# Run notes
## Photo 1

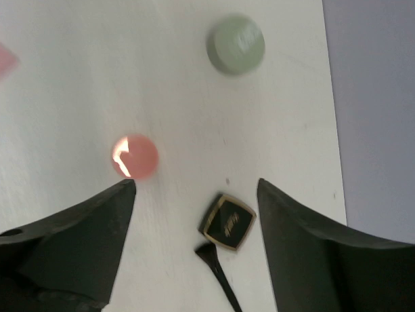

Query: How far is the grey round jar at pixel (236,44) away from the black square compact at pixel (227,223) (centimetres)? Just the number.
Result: 23.8
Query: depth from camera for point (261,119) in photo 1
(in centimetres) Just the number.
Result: 39.8
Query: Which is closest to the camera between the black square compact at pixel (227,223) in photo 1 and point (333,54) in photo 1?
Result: black square compact at pixel (227,223) in photo 1
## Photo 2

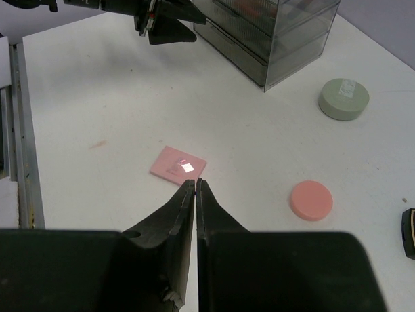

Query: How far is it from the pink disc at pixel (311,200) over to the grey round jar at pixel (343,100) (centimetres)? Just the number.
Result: 19.0
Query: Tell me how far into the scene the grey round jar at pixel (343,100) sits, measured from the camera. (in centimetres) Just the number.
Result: 43.8
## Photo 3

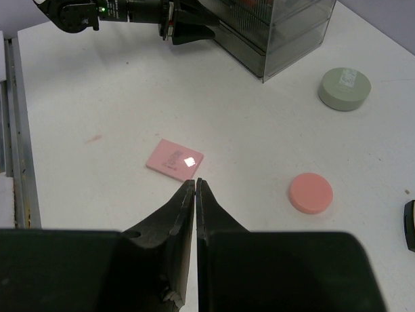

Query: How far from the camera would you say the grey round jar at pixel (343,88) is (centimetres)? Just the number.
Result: 42.6
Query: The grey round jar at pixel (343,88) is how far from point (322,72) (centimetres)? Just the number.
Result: 7.8
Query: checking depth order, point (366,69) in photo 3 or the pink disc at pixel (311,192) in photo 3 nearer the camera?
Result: pink disc at pixel (311,192) in photo 3
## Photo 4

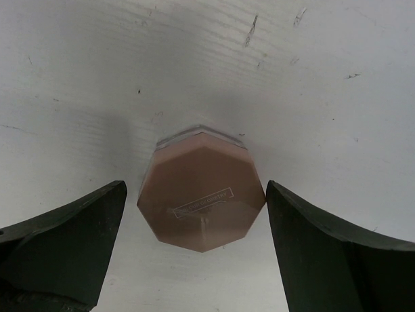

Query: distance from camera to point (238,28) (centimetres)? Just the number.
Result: 13.1
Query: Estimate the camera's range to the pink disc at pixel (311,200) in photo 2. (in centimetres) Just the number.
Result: 36.2
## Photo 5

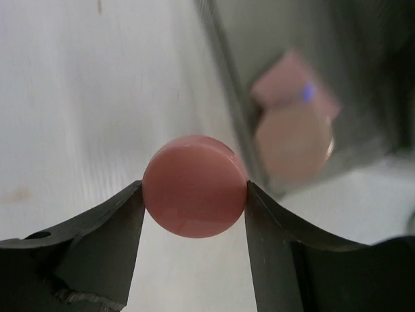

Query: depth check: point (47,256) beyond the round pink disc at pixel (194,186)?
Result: no
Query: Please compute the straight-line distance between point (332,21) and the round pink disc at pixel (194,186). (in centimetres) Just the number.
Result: 22.4
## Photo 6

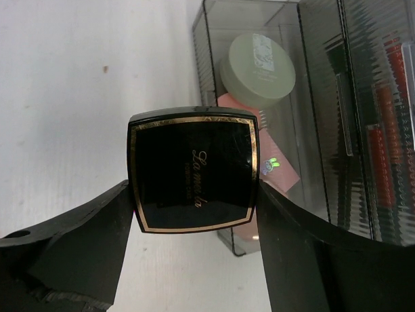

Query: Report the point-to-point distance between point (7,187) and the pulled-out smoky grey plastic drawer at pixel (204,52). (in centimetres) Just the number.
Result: 22.0
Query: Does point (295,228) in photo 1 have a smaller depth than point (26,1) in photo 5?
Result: yes
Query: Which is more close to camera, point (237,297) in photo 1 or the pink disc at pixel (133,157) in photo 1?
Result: pink disc at pixel (133,157) in photo 1
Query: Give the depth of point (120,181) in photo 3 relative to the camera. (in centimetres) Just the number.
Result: 40.0
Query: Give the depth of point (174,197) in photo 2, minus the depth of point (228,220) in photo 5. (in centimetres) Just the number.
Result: -2.4
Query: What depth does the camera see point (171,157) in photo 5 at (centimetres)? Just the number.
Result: 12.8
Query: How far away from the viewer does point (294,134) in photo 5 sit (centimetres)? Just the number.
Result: 21.3
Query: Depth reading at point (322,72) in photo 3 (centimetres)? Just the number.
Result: 48.7
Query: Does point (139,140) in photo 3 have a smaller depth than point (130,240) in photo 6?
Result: no
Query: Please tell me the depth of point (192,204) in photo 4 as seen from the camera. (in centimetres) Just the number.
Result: 13.7
